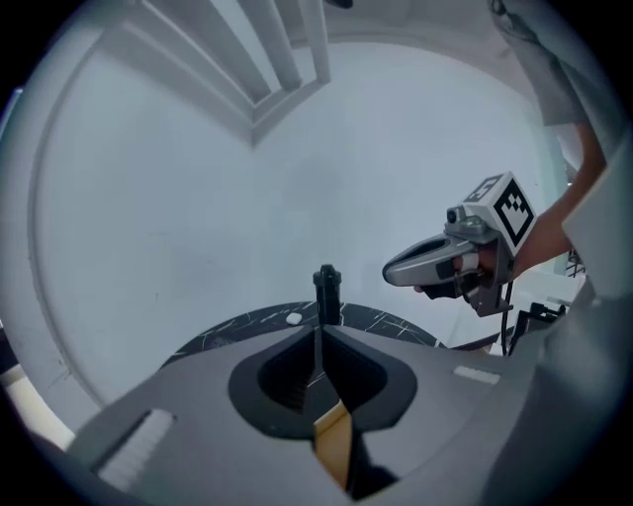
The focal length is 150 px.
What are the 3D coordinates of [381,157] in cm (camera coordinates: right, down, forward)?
(35.8, -52.4, 70.1)

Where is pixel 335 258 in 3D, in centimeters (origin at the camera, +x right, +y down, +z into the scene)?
(11.1, 3.2, 83.2)

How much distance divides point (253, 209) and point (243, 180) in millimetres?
166

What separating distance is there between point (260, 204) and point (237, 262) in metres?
0.394

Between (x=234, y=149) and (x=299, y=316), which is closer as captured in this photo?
(x=299, y=316)

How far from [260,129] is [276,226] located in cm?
65.5

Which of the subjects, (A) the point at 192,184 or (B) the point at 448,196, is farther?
(B) the point at 448,196

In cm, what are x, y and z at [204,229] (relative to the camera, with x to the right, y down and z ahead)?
(-43.0, -8.9, 49.4)

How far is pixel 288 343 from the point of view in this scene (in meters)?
0.077

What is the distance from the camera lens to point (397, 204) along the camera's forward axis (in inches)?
28.89

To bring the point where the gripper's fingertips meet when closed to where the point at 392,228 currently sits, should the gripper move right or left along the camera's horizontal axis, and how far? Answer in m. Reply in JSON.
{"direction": "right", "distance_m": 0.409}

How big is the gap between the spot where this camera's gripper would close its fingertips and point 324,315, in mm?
381

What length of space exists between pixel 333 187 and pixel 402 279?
0.732 meters

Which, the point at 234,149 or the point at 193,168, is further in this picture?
the point at 234,149

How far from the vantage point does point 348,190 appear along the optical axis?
0.763m

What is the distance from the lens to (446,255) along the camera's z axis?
12.6 centimetres

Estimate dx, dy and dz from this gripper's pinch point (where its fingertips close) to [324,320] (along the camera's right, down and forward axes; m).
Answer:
(0.021, 0.170, 0.353)

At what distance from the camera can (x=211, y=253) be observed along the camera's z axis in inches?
20.55

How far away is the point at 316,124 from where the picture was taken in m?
0.718

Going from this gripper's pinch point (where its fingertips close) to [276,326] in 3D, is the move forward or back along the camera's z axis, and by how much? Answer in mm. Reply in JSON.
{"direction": "forward", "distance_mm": 380}

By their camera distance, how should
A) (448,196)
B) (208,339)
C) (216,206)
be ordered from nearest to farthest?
(208,339), (216,206), (448,196)

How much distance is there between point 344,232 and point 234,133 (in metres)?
0.807

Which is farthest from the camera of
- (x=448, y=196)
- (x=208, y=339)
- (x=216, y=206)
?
(x=448, y=196)

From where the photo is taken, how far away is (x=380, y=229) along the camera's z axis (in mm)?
772

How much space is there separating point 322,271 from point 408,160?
31.37 inches

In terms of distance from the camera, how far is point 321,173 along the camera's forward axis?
0.768 m

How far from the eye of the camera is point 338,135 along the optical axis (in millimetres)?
714
